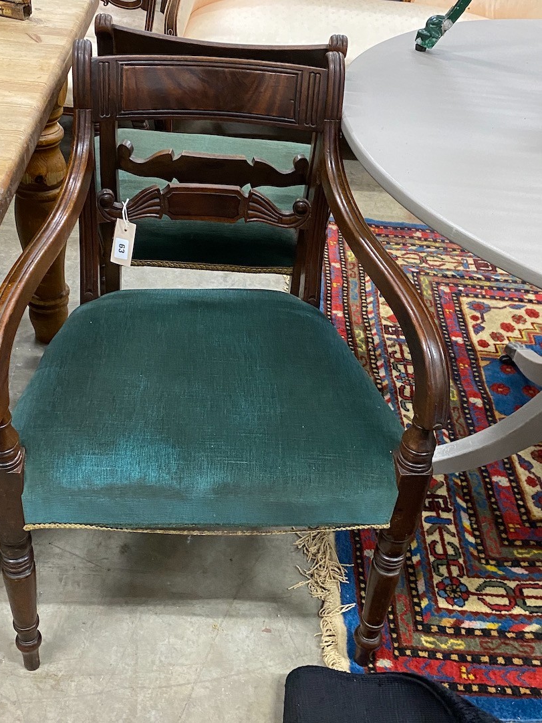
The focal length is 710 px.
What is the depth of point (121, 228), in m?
1.22
